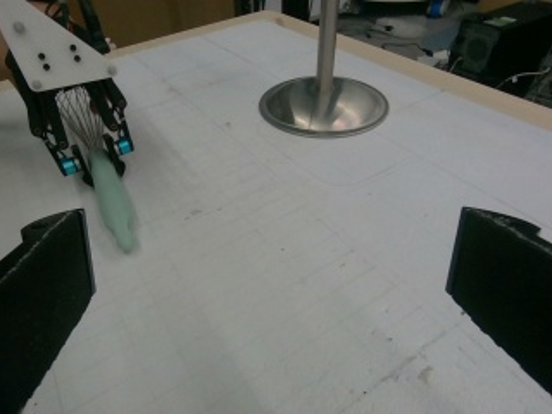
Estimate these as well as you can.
If the camera pans left, will the pale green handle drift toward the middle of the frame?
A: no
B: yes
Answer:
B
Suppose a robot drags the whisk a little to the right. Relative to the image, is that away from the centre or toward the centre?
A: away from the centre
B: toward the centre
Answer:
B
